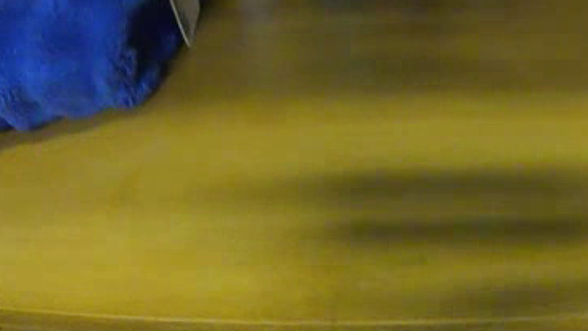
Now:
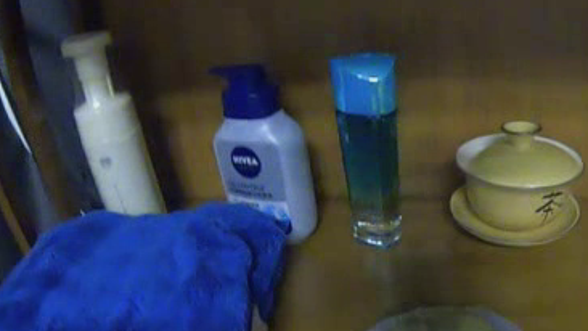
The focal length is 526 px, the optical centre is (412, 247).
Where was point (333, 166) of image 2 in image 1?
out of view
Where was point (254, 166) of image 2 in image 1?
out of view
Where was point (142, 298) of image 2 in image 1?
out of view
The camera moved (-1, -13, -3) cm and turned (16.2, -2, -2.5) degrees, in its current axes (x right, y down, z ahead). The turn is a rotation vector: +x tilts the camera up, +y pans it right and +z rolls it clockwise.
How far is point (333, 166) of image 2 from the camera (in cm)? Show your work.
Match in image 1: out of view, so can't triangulate
Depth: about 42.9 cm
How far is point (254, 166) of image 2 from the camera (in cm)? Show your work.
Match in image 1: out of view, so can't triangulate
Depth: about 34.3 cm
